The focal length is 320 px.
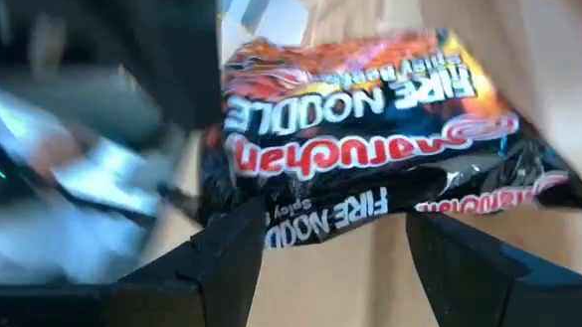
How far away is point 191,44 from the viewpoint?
0.343ft

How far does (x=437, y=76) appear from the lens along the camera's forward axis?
114 millimetres

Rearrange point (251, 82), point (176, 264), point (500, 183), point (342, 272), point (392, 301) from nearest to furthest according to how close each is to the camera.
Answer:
1. point (176, 264)
2. point (500, 183)
3. point (251, 82)
4. point (392, 301)
5. point (342, 272)

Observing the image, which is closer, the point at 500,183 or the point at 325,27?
the point at 500,183

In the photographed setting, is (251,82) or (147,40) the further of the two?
(251,82)

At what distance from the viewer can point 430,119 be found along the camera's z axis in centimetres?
10.7

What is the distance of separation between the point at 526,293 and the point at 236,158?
8.6 centimetres

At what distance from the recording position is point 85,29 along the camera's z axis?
0.11 m

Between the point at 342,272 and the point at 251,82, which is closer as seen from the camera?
the point at 251,82

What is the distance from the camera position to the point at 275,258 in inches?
9.12

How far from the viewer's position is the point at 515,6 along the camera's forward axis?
0.16 m

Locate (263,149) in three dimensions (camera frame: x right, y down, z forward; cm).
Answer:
(-0.9, -0.5, 11.0)

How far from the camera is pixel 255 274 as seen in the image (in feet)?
0.31

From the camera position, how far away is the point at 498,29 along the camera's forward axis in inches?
6.52

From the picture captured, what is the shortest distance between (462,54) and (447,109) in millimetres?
28

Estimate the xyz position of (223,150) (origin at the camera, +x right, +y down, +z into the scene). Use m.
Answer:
(-0.023, -0.005, 0.114)

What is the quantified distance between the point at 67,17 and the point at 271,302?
0.618ft

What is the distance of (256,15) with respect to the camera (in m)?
0.29

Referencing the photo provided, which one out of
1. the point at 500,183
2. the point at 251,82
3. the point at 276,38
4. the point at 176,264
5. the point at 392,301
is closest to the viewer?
the point at 176,264

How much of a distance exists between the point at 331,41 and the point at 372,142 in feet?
0.71

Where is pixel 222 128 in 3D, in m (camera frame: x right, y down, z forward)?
(-0.024, -0.012, 0.116)

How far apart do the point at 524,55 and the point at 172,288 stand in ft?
0.59

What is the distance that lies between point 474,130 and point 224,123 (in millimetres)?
85
